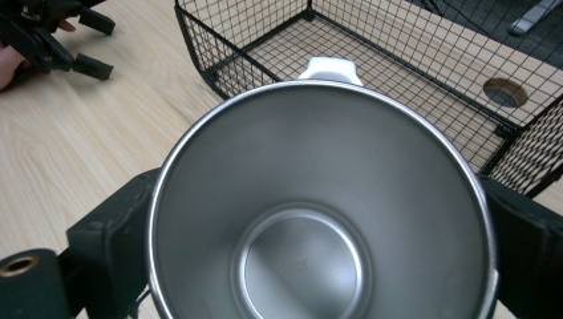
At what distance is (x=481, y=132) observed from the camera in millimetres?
313

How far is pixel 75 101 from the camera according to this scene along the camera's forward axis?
0.36 meters

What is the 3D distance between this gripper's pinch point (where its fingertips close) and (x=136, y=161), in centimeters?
25.7

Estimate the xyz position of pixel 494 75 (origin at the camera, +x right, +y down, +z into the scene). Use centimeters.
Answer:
(26.8, -10.7, 35.7)

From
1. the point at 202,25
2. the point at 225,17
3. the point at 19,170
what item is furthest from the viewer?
the point at 225,17

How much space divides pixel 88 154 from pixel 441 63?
439 millimetres

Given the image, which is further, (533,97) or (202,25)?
(533,97)

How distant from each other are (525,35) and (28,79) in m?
1.64

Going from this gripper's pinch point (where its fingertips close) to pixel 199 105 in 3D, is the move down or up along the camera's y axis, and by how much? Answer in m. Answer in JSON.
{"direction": "up", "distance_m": 0.074}

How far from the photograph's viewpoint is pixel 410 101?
339 mm

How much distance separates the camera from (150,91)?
14.28 inches

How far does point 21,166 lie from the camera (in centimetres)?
31.1

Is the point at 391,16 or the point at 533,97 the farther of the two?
the point at 391,16

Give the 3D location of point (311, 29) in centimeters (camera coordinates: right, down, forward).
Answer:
(4.5, -18.8, 41.4)

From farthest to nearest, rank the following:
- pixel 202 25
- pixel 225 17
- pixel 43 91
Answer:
pixel 225 17 → pixel 43 91 → pixel 202 25

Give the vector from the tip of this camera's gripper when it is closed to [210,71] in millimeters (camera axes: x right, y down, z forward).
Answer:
(-99, -122, 257)

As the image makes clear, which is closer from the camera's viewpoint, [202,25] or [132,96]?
[202,25]

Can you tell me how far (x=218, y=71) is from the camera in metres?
0.38

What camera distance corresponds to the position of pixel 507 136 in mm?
306

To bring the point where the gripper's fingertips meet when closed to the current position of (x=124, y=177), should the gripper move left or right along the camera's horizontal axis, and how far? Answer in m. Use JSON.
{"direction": "left", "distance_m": 0.172}

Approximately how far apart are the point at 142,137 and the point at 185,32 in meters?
0.12

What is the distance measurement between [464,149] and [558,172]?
0.19 meters

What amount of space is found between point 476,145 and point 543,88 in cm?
13.8

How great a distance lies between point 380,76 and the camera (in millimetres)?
362

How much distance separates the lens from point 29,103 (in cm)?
35.7

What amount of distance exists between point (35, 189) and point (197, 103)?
0.626ft

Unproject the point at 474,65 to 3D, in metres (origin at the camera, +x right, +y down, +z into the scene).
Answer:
(0.249, -0.121, 0.366)
